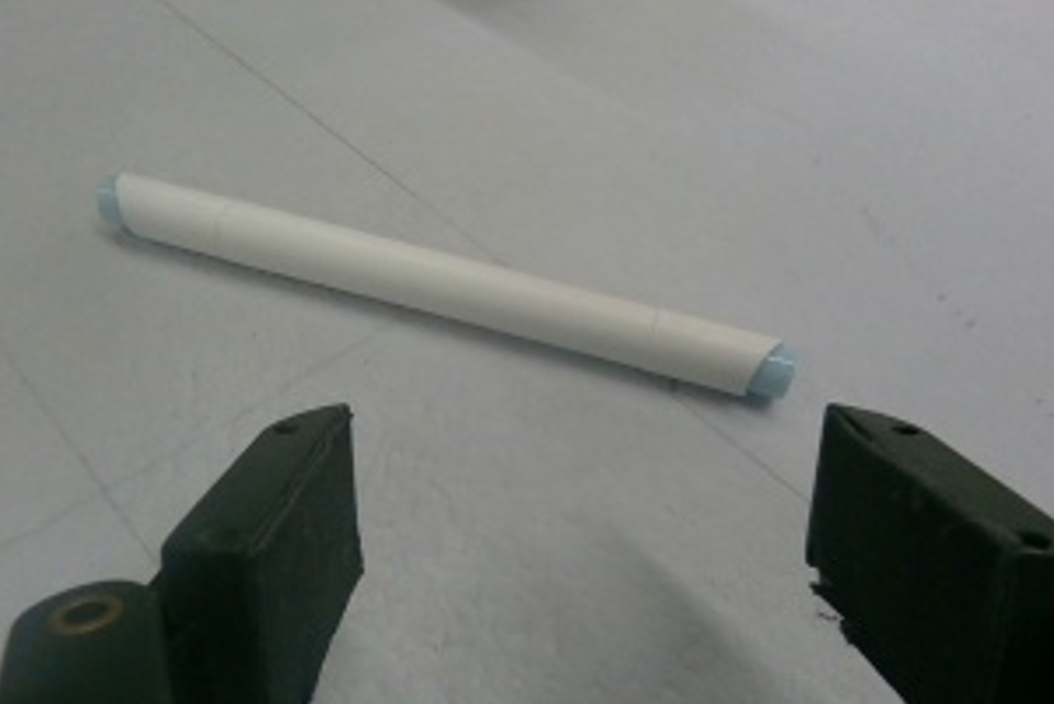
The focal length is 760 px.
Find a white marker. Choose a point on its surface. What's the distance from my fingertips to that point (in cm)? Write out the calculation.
Where the fingertips would meet: pixel (577, 460), depth ≈ 11.2 cm
White marker: pixel (446, 285), depth ≈ 15.4 cm
Ahead = object depth - fingertip depth = 15.4 - 11.2 = 4.2 cm
Right of the fingertips ≈ -2.3 cm
Down from the fingertips ≈ -3.3 cm
Straight-line distance = √(ahead² + right² + down²) = √(4.2² + (-2.3)² + (-3.3)²) = 5.8 cm
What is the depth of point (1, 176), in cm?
17.6
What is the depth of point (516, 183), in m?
0.19
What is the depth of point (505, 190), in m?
0.19
